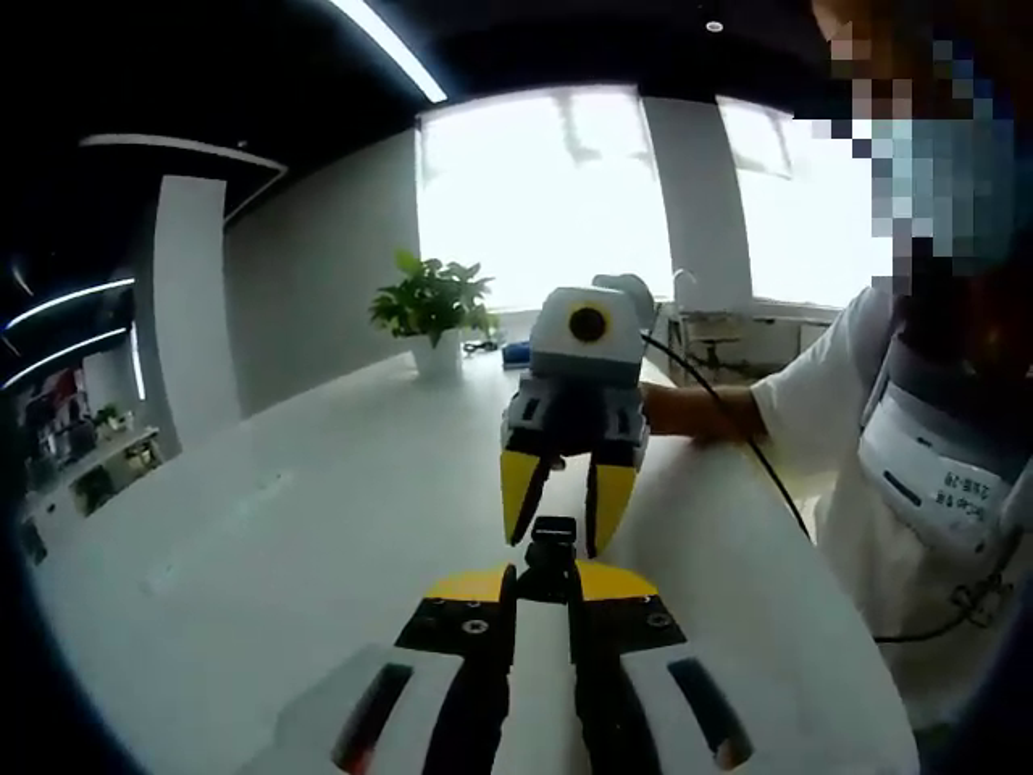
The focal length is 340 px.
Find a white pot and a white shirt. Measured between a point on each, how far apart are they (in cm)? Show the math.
White pot: at (439, 362), depth ≈ 93.1 cm
White shirt: at (815, 418), depth ≈ 27.4 cm
Gap across the image ≈ 58.0 cm
Depth gap = 93.1 - 27.4 = 65.7 cm
Distance = √(gap across the image² + depth gap²) = √(58.0² + 65.7²) = 87.6 cm
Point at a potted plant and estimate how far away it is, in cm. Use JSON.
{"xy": [436, 302], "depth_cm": 87.9}
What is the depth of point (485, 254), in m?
2.27
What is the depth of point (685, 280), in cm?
203.9
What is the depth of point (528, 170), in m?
2.03
